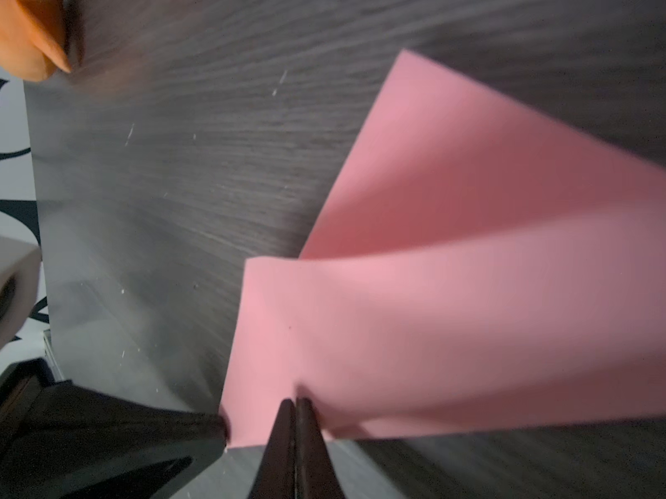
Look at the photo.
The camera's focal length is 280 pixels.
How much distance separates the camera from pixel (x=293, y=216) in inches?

around 3.8 inches

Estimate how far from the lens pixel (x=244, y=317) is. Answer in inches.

around 4.6 inches

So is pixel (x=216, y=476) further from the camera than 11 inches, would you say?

no

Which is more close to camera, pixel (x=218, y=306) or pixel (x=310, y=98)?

pixel (x=310, y=98)

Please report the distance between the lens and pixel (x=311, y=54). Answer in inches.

around 3.4 inches

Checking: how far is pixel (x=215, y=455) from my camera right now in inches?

around 5.0 inches

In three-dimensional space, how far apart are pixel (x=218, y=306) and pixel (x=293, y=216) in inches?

around 2.5 inches

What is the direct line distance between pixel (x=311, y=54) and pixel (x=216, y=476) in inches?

around 7.7 inches

